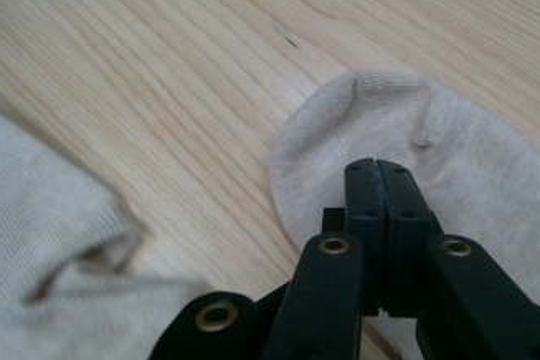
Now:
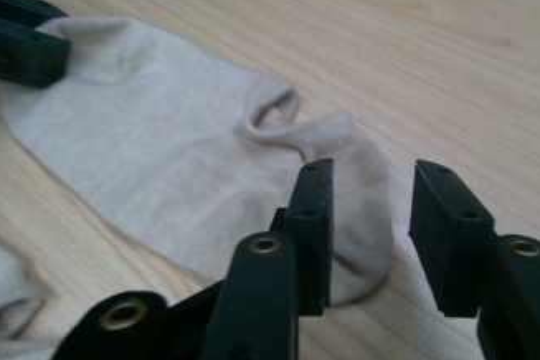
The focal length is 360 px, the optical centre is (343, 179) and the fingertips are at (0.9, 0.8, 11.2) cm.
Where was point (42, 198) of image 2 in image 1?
[127, 132]
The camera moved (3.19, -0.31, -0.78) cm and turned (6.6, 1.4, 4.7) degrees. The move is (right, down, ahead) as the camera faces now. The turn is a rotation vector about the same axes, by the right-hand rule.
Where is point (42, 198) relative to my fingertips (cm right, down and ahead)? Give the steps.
Same point in image 1: (127, 132)
Lens distortion: small
Without the rotation = (127, 132) rotated by (-6.6, -1.4, -4.7) degrees = (115, 192)
Disparity in x = 115 - 42 = 73 px
Pixels from centre = 115 - 343 = -228 px
Depth = (focal length × move right - pixels from centre × move ahead) / disparity = (360 × 3.19 - (-228) × (-0.78)) / 73 = (1148.4 - 177.84) / 73 = 970.56 / 73 = 13.3 cm
Right of the camera ≈ -11.3 cm
Down from the camera ≈ 0.7 cm
Offset = (right, down, depth) - fingertips = (-11.3, 0.7, 13.3) - (0.9, 0.8, 11.2) = (-12.2, -0.1, 2.1) cm
Between the fingers? no
